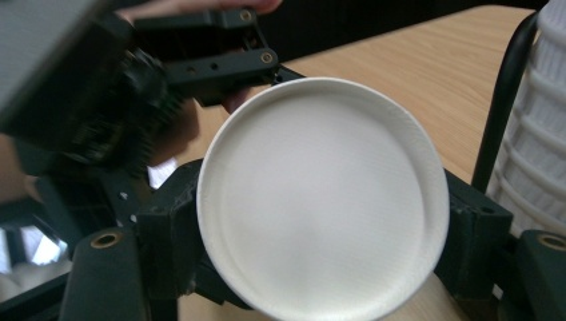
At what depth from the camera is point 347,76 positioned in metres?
0.403

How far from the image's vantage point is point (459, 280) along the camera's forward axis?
71mm

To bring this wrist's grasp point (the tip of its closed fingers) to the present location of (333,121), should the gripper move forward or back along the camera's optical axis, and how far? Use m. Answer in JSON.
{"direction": "back", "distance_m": 0.035}

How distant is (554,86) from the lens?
0.296 feet

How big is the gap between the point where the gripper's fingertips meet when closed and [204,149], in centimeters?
23.8

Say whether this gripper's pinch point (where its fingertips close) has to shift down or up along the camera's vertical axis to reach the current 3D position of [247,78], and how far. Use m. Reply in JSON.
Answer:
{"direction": "up", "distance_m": 0.044}

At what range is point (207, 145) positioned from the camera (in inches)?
13.15

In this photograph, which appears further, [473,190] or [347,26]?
[347,26]

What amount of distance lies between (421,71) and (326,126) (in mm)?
359

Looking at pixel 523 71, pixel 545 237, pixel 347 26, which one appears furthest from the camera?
pixel 347 26

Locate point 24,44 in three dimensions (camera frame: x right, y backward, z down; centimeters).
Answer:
(-7.3, -8.2, -3.3)

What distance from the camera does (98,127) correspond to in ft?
0.377

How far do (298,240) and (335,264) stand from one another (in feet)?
0.062

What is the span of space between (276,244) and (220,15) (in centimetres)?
11.5

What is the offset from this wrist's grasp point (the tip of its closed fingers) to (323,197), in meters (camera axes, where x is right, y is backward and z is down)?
(0.001, 0.045, 0.002)

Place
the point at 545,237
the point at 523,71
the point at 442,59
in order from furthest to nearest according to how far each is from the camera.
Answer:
the point at 442,59 > the point at 523,71 > the point at 545,237

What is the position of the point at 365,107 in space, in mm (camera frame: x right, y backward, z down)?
(23, -81, -15)

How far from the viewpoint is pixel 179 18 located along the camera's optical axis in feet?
0.426

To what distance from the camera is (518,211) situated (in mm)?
117

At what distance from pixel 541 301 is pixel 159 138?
155 mm

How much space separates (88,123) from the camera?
0.114 m

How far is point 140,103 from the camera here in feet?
0.394

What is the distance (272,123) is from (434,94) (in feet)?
1.035

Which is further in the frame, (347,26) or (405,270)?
(347,26)

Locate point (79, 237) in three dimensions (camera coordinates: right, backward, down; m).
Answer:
(-0.076, -0.108, 0.029)

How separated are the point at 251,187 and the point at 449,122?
0.274 m

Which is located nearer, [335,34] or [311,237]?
[311,237]
